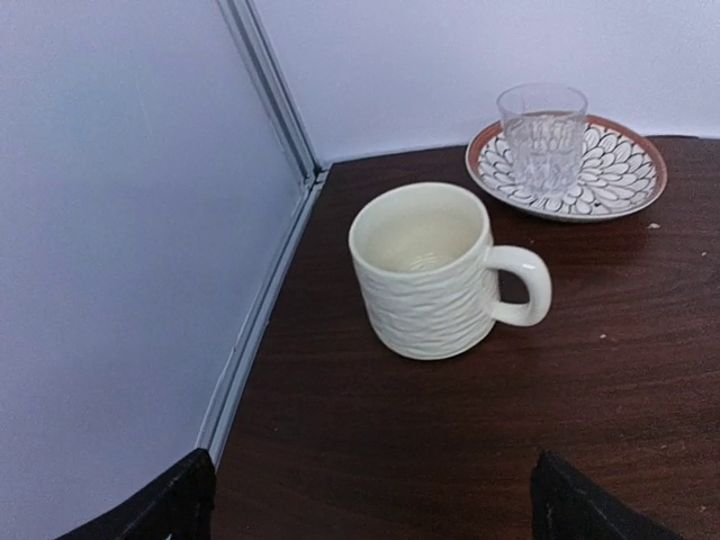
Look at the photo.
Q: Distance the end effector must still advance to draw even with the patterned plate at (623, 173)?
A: 28.0cm
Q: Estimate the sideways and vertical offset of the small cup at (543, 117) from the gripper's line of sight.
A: right by 13.9cm and up by 9.8cm
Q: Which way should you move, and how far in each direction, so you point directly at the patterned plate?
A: right by 25.9cm and up by 5.5cm
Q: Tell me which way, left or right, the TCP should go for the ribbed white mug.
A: right
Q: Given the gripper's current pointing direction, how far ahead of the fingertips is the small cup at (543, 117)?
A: 24.0cm
